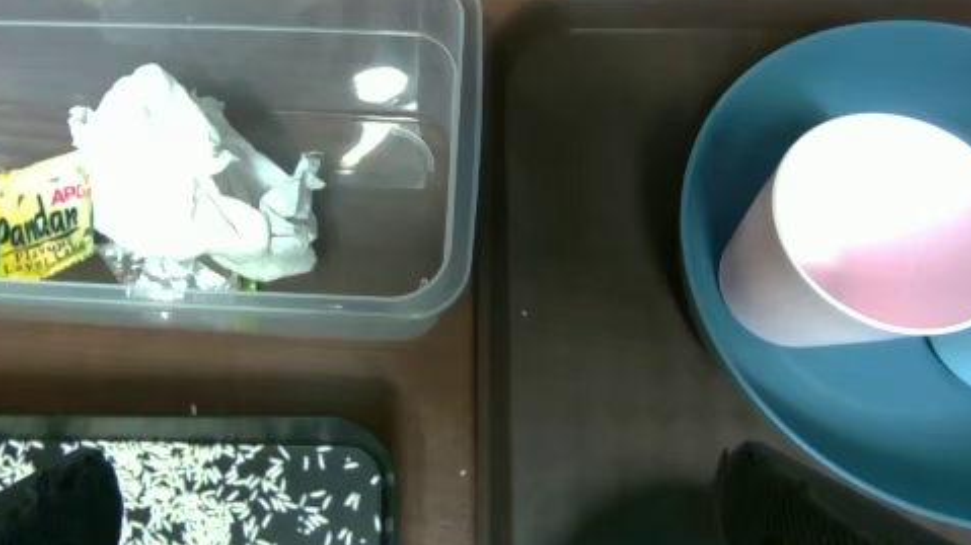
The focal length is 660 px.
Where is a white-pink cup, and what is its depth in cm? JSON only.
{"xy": [874, 256], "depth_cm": 26.0}
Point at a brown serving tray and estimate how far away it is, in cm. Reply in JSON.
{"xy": [617, 410], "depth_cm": 28.0}
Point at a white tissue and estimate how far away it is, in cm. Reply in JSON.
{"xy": [197, 199], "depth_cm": 25.3}
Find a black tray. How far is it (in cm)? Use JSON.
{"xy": [329, 452], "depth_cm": 28.1}
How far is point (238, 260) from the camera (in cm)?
27.3
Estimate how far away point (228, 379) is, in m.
0.297
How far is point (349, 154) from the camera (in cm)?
32.6
